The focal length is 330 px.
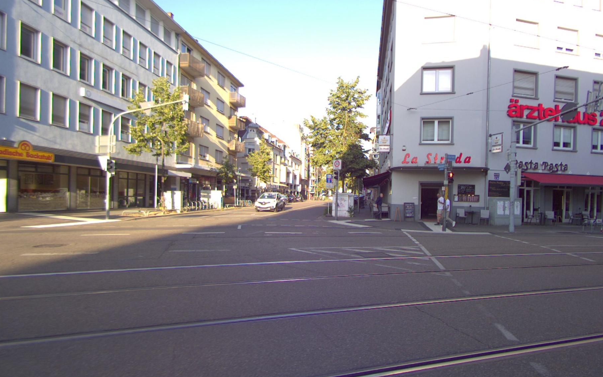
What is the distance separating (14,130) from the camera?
686 inches

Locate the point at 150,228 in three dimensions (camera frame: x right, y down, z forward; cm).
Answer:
(-581, 149, 1265)

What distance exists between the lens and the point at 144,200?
27634mm

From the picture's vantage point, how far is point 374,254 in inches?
321

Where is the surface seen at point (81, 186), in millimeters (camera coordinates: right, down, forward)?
(-18110, -147, 27288)

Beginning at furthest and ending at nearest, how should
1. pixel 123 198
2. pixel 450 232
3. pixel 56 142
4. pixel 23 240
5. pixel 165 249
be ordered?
pixel 123 198 → pixel 56 142 → pixel 450 232 → pixel 23 240 → pixel 165 249

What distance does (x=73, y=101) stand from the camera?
20.9 m

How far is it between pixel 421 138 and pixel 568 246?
13.9 meters

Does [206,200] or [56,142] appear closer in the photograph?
[56,142]

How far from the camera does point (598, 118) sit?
2216 cm

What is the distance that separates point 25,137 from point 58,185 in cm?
353

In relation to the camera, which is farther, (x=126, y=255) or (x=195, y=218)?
(x=195, y=218)

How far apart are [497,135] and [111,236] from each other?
20.3 meters

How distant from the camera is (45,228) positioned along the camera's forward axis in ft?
39.9

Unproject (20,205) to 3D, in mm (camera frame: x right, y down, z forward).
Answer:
(-15073, 884, 17842)

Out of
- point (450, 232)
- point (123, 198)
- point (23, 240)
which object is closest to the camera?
point (23, 240)

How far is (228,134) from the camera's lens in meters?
45.4

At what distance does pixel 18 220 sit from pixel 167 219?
239 inches

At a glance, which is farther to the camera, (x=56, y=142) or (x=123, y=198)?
(x=123, y=198)

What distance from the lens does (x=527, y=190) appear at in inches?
833

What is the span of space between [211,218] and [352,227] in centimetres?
771

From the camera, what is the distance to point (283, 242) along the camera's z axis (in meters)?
9.54

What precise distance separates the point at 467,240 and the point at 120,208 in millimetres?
21933
